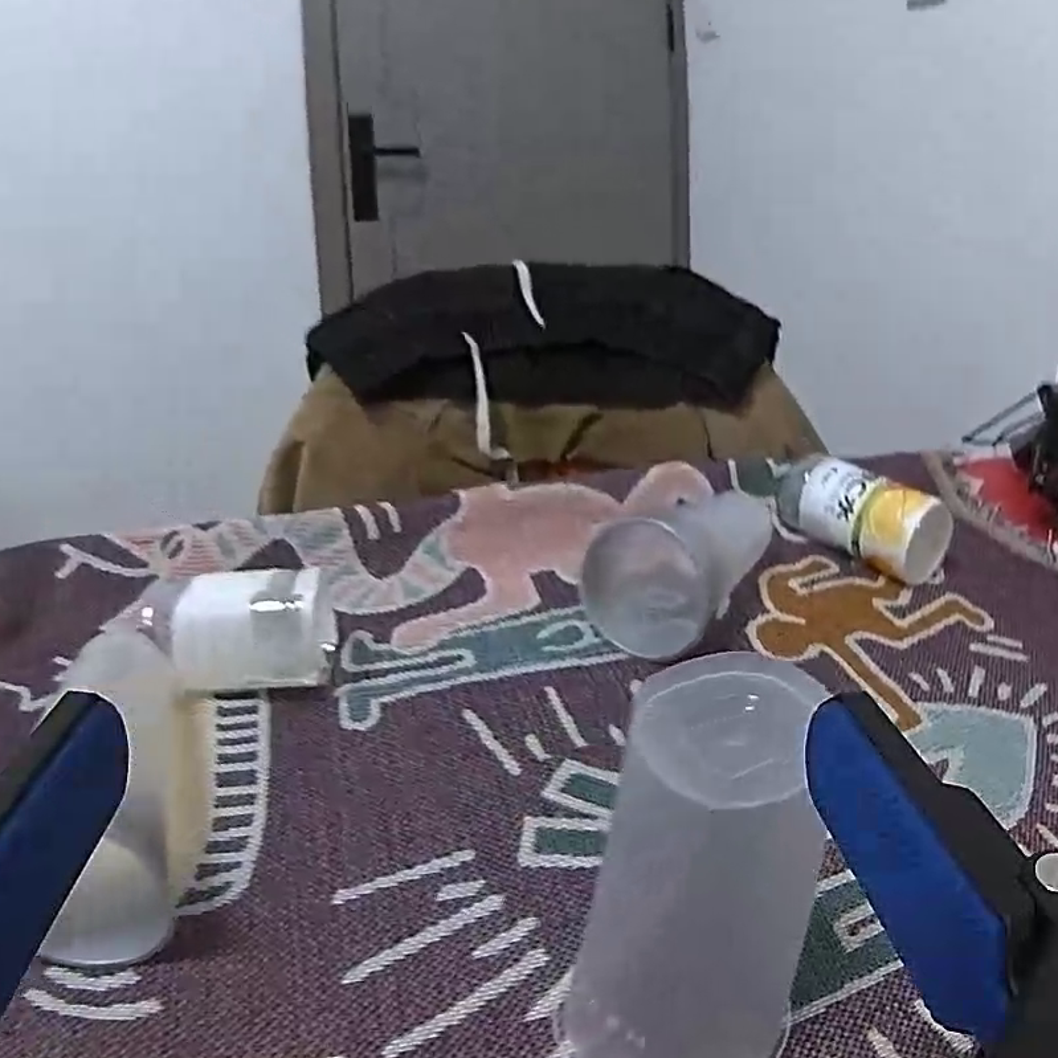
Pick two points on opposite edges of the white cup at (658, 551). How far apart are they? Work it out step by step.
Actual size ≈ 8.1 cm
Edge pixels: (615, 520), (728, 601)
Size in pixels = √((728 - 615)² + (601 - 520)²) = 139 px
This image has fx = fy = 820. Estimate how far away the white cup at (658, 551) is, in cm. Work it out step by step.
Depth = focal length · actual size / size in pixels = 820 · 8.1 / 139 = 47.8 cm
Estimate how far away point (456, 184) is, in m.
1.757
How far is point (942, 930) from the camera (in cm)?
6.6
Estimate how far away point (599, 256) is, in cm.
189.0
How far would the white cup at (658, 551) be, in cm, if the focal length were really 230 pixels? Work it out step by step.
Depth = focal length · actual size / size in pixels = 230 · 8.1 / 139 = 13.4 cm
